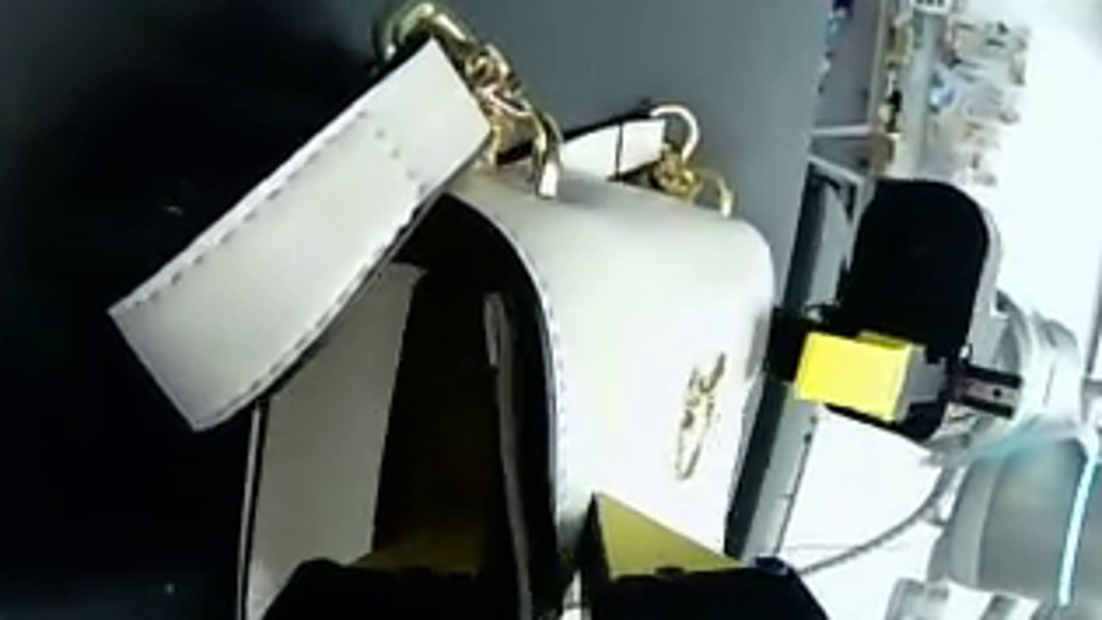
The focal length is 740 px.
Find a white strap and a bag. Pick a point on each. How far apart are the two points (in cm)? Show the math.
White strap: at (239, 306), depth: about 7.4 cm
Bag: at (620, 288), depth: about 12.5 cm
Gap in the image plane: about 4.5 cm
Depth gap = 12.5 - 7.4 = 5.1 cm
Distance = sqrt(gap in the image plane^2 + depth gap^2) = sqrt(4.5^2 + 5.1^2) = 6.8 cm
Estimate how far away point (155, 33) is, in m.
0.09
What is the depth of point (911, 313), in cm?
30.8
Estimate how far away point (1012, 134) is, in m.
4.11
